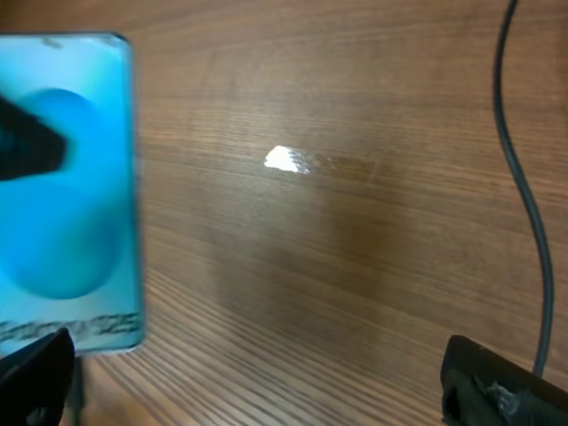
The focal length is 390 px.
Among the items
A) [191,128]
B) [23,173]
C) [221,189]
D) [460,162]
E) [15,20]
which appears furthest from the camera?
[15,20]

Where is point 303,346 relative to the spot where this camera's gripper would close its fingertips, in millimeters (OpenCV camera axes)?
(20, 59, 176)

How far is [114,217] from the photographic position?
0.552 ft

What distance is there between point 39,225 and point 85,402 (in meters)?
0.296

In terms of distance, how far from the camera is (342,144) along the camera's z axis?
286 millimetres

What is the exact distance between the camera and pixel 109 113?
166 mm

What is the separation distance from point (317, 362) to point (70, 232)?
0.180 metres

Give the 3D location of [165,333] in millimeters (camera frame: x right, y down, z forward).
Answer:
(-107, 107, 336)

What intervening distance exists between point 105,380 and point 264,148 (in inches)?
10.75

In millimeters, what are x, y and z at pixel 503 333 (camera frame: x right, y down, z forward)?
(119, 66, 216)

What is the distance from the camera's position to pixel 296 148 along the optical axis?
11.98 inches

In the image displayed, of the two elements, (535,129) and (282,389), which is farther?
(282,389)

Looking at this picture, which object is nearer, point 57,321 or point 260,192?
point 57,321

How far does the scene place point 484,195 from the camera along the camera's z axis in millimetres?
234

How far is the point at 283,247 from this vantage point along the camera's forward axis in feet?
0.963

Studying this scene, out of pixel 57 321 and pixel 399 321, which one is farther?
pixel 399 321

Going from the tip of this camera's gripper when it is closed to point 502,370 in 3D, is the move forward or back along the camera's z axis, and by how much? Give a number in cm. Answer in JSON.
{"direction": "back", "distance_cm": 1.8}

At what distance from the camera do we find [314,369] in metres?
0.264

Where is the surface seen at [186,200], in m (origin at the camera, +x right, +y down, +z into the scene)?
(-0.091, -0.012, 0.353)

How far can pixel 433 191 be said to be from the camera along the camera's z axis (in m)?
0.248

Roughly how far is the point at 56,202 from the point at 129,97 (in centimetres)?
5.8

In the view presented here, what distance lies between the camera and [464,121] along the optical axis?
0.811 feet

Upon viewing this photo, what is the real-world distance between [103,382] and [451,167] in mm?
363

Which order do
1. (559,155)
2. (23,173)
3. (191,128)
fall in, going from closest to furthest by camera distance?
(23,173) < (559,155) < (191,128)

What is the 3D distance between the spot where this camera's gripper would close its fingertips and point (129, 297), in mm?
100

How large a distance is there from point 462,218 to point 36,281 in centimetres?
23.1

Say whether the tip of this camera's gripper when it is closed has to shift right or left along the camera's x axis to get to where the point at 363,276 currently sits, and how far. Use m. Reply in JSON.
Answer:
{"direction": "right", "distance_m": 0.059}
